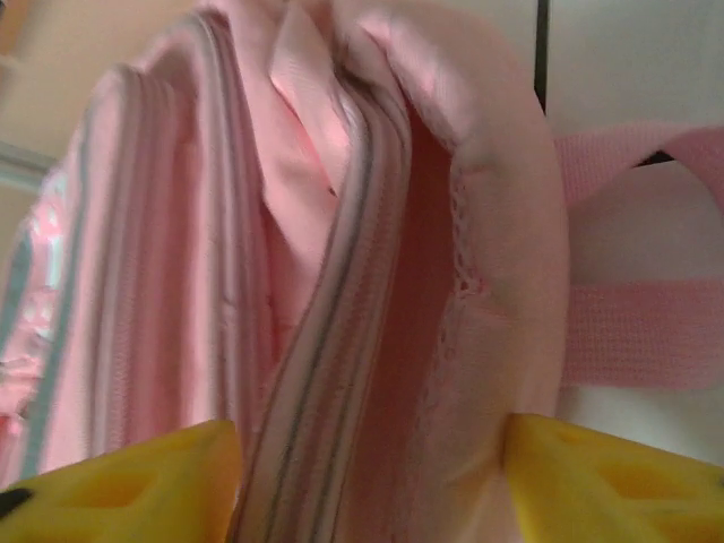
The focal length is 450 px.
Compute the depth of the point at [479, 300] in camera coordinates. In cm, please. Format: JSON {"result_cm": 8.5}
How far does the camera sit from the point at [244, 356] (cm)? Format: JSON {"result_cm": 11.7}
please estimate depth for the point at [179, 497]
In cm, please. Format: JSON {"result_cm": 6.9}
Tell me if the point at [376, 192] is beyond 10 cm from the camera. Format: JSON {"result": false}
